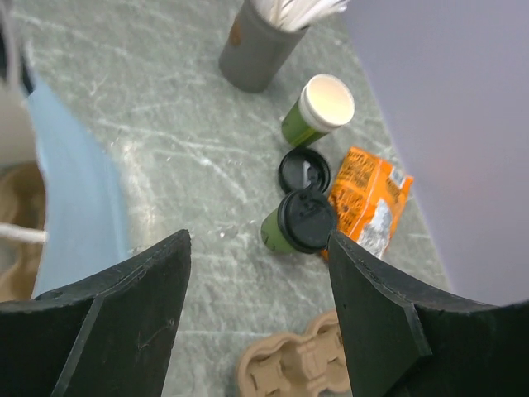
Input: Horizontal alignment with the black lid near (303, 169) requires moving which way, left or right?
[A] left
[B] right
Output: [B]
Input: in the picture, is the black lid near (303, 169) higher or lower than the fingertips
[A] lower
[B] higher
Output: [B]
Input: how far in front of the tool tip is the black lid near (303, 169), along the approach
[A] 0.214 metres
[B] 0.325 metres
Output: [B]
